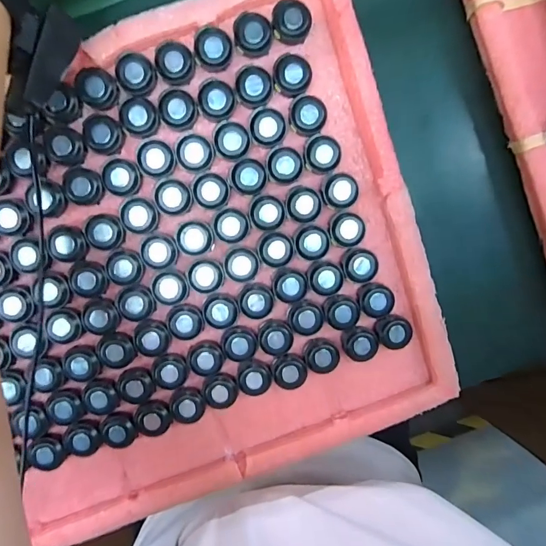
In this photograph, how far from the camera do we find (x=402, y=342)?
343mm

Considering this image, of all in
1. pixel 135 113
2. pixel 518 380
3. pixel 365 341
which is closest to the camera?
pixel 135 113

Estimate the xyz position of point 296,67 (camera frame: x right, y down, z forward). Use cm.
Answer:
(1.8, -15.7, 31.0)

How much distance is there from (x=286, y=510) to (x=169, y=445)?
0.381 feet

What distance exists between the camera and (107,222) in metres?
0.31

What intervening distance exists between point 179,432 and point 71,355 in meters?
0.11

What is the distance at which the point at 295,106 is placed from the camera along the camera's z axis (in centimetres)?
31.4

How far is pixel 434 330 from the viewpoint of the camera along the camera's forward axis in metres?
0.34

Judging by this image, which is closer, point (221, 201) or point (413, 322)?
point (221, 201)

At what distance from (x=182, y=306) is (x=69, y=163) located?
0.468ft

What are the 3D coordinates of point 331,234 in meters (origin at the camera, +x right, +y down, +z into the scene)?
(0.048, -0.031, 0.332)

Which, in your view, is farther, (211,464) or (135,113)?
(211,464)

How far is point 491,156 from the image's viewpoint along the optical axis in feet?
1.17

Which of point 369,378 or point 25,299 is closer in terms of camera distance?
point 25,299

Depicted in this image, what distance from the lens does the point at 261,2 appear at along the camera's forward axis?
12.15 inches

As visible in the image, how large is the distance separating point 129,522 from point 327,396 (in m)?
0.20

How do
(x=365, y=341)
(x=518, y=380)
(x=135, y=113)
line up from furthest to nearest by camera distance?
(x=518, y=380)
(x=365, y=341)
(x=135, y=113)

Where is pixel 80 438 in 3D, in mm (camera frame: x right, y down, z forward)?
(-160, 138, 331)

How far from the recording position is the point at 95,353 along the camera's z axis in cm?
32.5

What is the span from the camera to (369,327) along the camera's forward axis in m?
0.35

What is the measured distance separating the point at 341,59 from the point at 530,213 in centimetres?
20.9

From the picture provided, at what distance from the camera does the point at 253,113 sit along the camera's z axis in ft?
1.05

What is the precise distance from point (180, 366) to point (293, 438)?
0.12 m
